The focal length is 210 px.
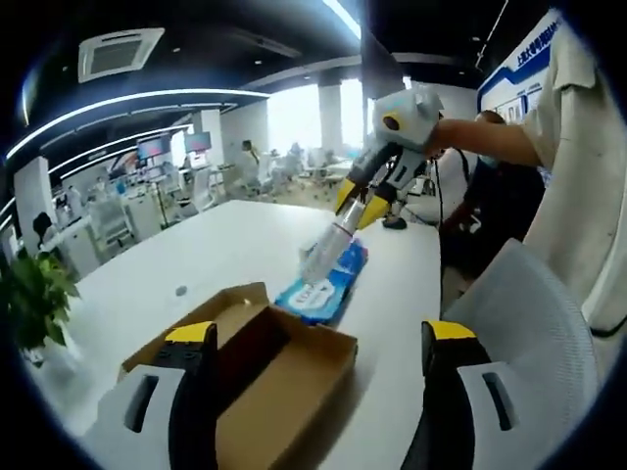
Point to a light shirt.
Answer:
(572, 147)

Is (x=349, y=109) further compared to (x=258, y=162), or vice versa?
(x=349, y=109)

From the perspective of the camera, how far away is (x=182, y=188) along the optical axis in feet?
12.926

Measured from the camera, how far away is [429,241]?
2.132 feet

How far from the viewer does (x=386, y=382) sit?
25.1cm

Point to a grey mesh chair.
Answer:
[529,322]

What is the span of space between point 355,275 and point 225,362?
35.0 cm

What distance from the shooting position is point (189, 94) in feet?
10.920

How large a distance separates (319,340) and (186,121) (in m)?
7.173

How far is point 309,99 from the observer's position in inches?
177.58

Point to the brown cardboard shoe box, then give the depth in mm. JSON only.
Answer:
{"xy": [278, 377], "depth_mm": 269}

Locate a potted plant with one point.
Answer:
(34, 295)

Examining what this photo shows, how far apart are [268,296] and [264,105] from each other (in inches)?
236.54

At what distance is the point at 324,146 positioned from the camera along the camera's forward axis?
4.805 meters

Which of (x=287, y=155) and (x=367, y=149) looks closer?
(x=367, y=149)

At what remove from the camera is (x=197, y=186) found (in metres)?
2.183

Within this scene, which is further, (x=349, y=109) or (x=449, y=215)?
(x=349, y=109)

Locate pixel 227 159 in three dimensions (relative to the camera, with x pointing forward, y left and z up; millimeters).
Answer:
(5844, 2987, 2376)

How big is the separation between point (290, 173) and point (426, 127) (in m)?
4.486

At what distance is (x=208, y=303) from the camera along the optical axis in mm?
366

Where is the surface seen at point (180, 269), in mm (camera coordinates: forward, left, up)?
(547, 451, -117)
